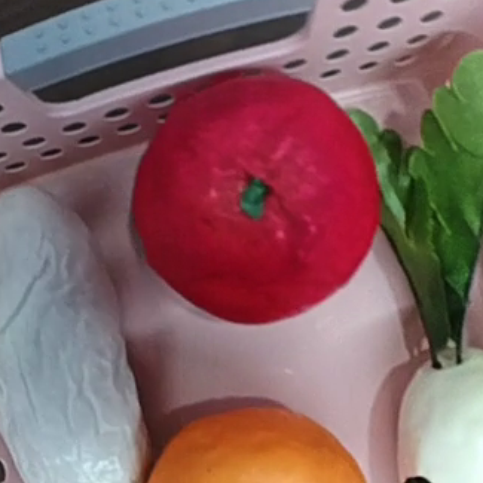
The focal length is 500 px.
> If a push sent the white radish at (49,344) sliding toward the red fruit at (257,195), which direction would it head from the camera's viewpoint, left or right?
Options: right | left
right
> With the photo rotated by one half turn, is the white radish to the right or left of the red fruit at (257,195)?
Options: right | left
right
